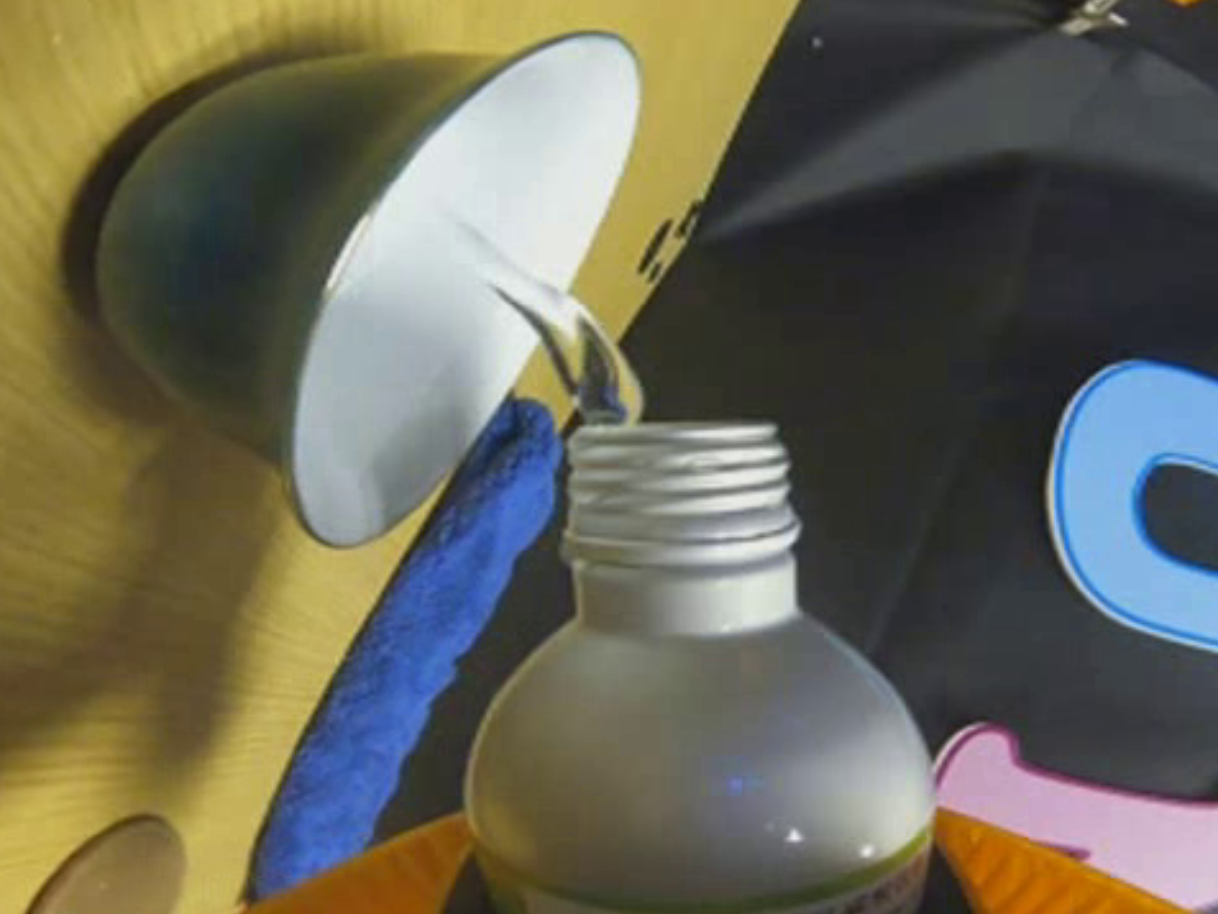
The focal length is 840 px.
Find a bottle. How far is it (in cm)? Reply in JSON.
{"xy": [694, 779], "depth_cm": 9.4}
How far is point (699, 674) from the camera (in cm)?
10.0
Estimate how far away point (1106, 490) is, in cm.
51.6
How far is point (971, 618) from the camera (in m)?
0.52
